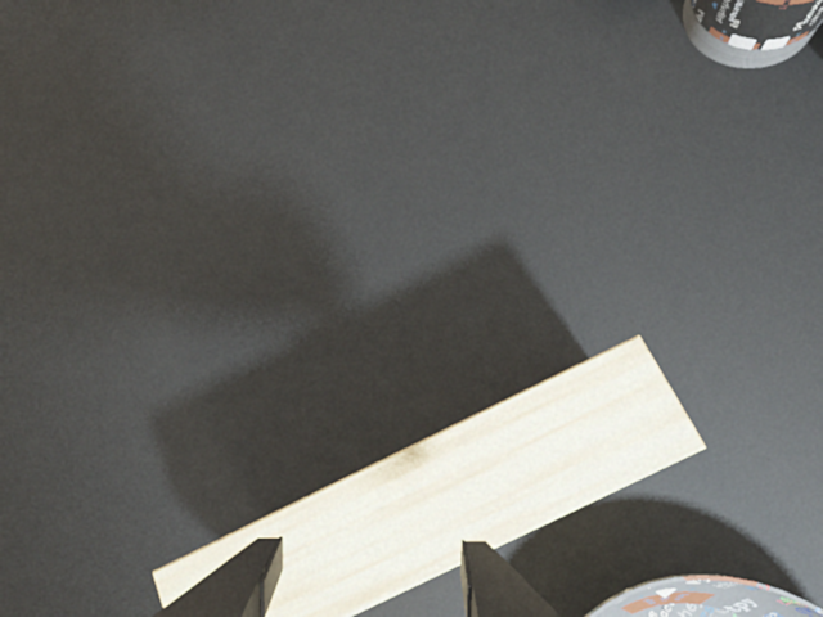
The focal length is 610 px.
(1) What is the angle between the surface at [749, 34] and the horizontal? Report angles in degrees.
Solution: 90
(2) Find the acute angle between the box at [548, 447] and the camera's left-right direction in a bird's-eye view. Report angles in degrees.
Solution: 25
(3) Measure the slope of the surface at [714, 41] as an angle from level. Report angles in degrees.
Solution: 89
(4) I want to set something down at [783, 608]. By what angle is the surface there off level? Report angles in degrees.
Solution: 67
